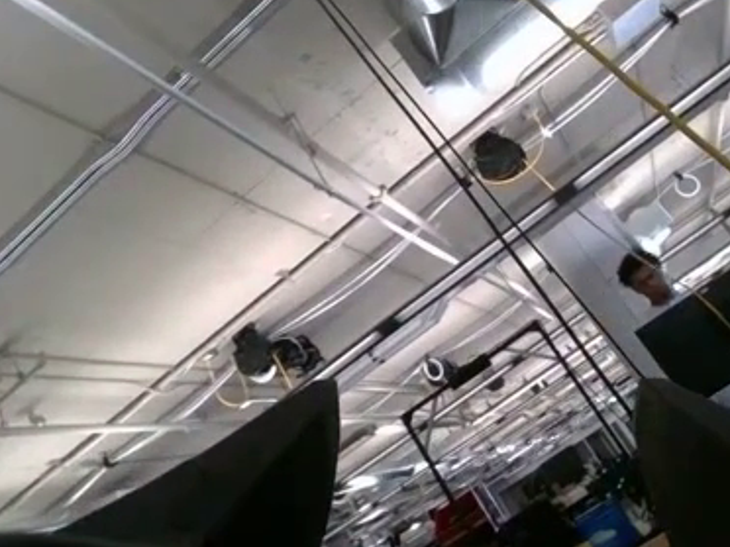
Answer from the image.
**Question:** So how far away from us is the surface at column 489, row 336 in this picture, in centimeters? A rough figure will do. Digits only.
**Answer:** 456

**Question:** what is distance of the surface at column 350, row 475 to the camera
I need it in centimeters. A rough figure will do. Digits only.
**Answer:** 477

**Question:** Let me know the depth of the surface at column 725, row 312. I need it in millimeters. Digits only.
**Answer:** 2292

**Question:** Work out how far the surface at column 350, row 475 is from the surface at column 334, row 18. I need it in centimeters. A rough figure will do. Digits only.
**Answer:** 353

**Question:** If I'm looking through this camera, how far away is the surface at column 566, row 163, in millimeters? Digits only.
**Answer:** 3674

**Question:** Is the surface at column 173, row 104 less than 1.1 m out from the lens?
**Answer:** Nope.

